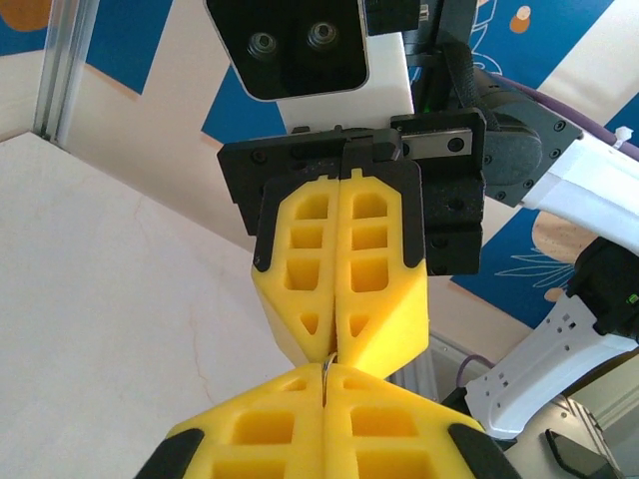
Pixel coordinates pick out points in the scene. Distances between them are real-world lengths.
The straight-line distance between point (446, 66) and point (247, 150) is 4.8 inches.
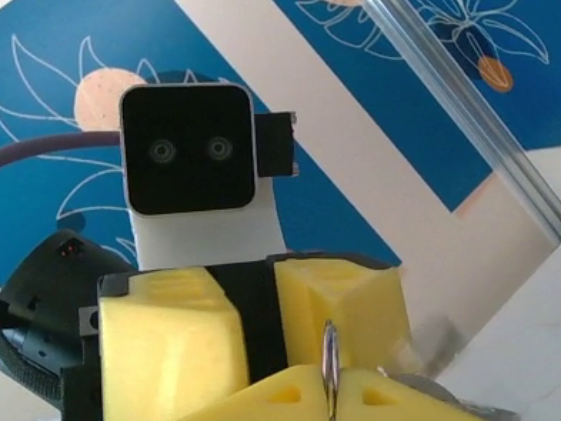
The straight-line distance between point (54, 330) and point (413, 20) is 27.5 inches.
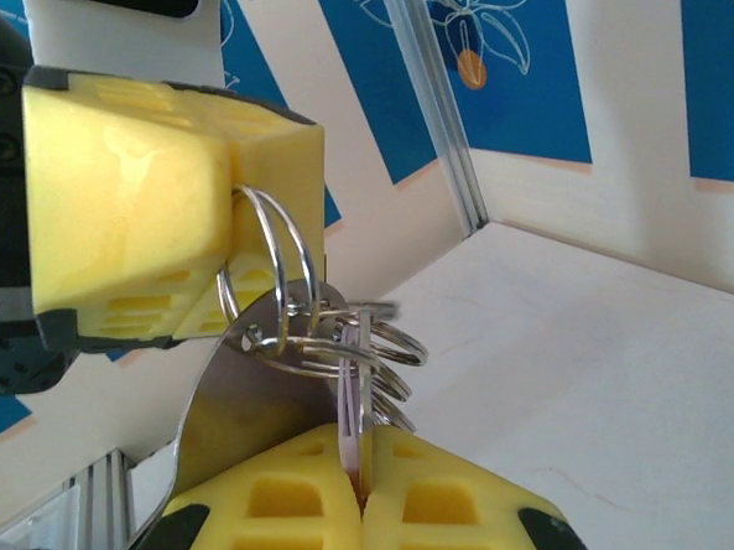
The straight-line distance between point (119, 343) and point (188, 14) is 3.5 inches.
